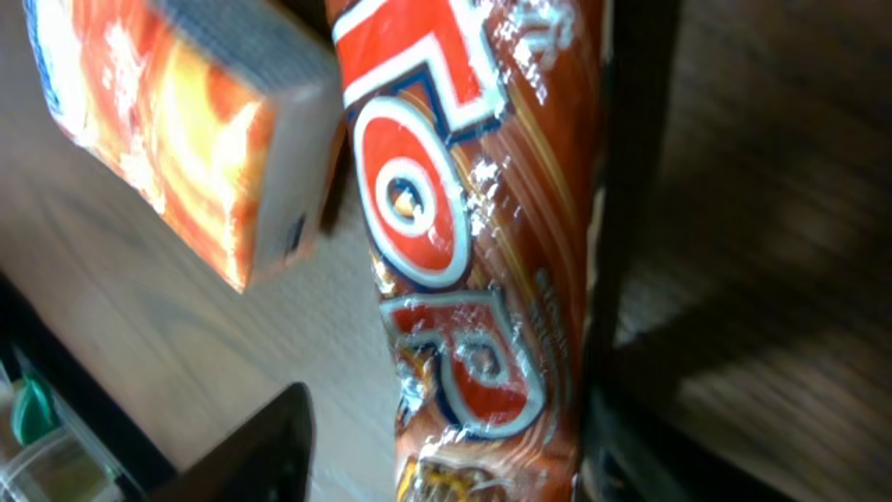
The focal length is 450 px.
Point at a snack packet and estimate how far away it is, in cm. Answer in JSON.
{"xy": [471, 71], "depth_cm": 5.7}
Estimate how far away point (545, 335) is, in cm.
6.7
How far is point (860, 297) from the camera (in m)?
0.06
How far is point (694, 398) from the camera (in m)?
0.08
